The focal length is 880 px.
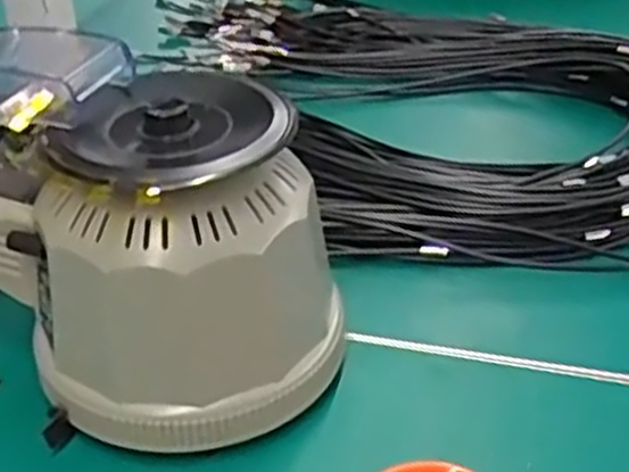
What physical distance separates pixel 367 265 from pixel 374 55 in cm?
32.1

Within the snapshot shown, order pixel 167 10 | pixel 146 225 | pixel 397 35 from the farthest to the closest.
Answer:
pixel 167 10 > pixel 397 35 > pixel 146 225

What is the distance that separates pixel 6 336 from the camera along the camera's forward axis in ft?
1.627

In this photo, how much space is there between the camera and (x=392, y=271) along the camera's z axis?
558mm

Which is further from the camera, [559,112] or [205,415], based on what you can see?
[559,112]

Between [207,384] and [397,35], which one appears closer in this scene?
[207,384]

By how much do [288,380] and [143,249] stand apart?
3.97 inches

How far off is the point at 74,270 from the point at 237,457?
123mm

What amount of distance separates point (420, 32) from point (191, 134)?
490mm

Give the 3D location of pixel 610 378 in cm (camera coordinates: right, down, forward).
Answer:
(16.0, 7.7, 47.4)

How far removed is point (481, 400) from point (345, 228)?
0.509ft

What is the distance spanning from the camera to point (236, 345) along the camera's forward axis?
1.342ft

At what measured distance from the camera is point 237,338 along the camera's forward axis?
1.340 feet

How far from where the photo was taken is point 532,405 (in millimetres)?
459

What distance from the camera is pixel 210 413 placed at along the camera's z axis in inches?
16.41

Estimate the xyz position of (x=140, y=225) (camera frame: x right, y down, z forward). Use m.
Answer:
(-0.076, -0.004, 0.389)

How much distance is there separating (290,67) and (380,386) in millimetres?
422

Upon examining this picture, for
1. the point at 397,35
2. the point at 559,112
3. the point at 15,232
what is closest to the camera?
the point at 15,232

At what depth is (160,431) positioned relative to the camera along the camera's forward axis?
41.7cm

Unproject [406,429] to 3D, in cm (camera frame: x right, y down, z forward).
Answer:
(4.7, 9.9, 45.3)

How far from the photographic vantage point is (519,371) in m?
0.479

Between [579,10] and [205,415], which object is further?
[579,10]

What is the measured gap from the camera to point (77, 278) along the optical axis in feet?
1.301
